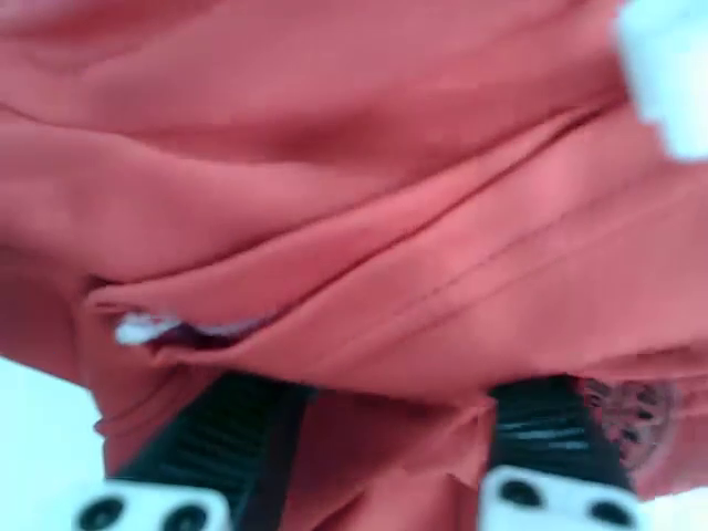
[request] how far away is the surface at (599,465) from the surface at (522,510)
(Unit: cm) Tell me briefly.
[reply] I'd say 1.8 cm.
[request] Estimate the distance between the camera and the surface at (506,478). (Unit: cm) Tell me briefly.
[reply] Estimated at 7.8 cm.
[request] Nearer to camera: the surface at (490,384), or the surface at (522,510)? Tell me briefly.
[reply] Going with the surface at (522,510).
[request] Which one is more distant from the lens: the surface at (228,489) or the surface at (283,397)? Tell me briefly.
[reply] I'd go with the surface at (283,397).
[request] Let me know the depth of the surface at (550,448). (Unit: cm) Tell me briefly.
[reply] About 8.6 cm.
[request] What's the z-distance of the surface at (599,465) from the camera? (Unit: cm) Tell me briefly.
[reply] I'd say 8.3 cm.
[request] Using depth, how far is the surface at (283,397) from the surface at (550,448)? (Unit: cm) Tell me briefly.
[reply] It comes to 5.1 cm.
